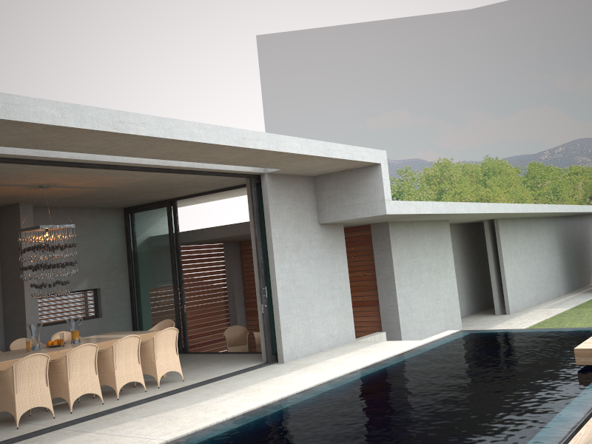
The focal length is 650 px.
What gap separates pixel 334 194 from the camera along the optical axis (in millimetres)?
12249

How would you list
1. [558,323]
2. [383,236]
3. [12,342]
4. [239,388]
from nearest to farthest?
[239,388]
[12,342]
[383,236]
[558,323]

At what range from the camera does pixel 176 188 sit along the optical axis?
12306mm

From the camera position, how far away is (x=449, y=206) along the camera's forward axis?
13.8 m

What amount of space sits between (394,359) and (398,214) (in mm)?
2791

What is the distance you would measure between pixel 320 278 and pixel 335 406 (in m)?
4.82

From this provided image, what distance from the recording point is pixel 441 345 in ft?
37.3

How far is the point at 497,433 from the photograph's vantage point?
19.3ft

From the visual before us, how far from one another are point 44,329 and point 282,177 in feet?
18.5

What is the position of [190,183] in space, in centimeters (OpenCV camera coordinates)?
(-189, -70, 1177)

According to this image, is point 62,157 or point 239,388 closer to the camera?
point 62,157

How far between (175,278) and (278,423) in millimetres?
7230

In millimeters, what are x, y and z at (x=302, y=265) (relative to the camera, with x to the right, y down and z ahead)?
(117, 783, 11935)

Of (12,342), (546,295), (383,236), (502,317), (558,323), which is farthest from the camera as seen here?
(546,295)

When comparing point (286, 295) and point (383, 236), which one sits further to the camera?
point (383, 236)

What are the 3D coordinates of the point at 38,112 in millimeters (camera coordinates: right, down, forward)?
(-2480, -1063, 6361)

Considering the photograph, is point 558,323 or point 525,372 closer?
point 525,372

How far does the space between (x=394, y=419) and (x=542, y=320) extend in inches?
495

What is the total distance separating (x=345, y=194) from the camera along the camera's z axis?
12111 millimetres

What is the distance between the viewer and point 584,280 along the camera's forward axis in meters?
27.8

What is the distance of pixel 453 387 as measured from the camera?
7.95 m

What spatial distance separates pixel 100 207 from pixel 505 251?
492 inches

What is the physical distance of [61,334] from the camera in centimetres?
4171
